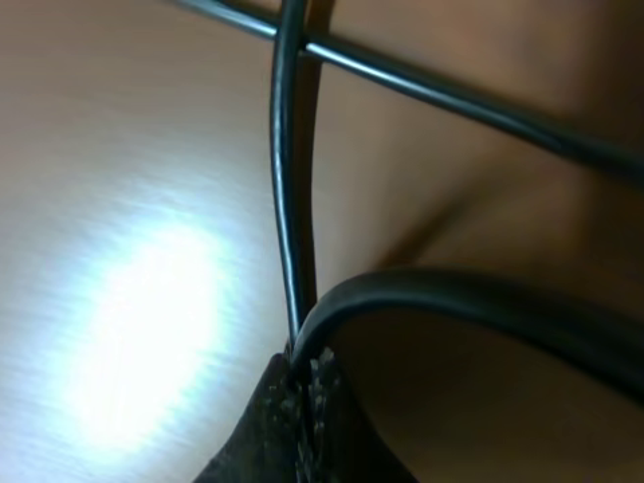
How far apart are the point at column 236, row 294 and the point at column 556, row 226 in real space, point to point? About 0.063 meters
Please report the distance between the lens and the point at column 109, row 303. About 0.094 meters
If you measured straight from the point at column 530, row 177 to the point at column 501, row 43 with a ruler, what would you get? About 0.024 meters
